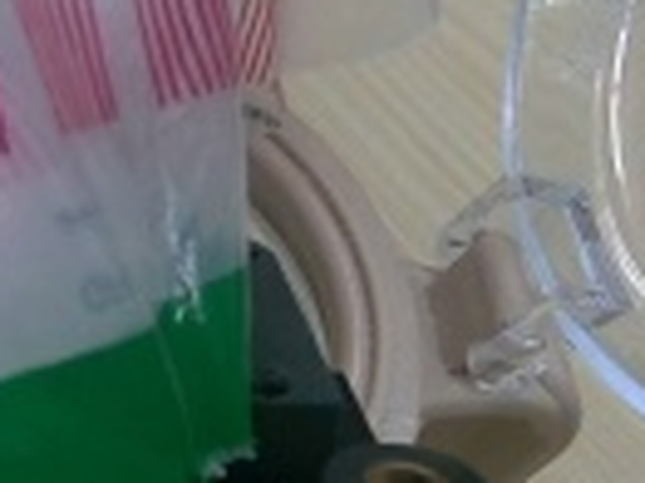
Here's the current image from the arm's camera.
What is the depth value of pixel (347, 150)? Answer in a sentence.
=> Along the camera's viewing axis, pixel (347, 150) is 27 cm out.
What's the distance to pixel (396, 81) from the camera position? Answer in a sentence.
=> The estimated depth of pixel (396, 81) from the camera is 30 cm.
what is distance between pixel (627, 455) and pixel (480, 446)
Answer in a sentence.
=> The Euclidean distance from pixel (627, 455) to pixel (480, 446) measures 13 cm.
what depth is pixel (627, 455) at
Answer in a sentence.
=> From where the picture was taken, pixel (627, 455) is about 25 cm away.
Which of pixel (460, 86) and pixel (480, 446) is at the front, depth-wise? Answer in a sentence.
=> Of pixel (460, 86) and pixel (480, 446), the camera is closer to pixel (480, 446).
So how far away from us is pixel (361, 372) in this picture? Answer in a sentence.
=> Judging by eye, pixel (361, 372) is 12 cm from the camera.
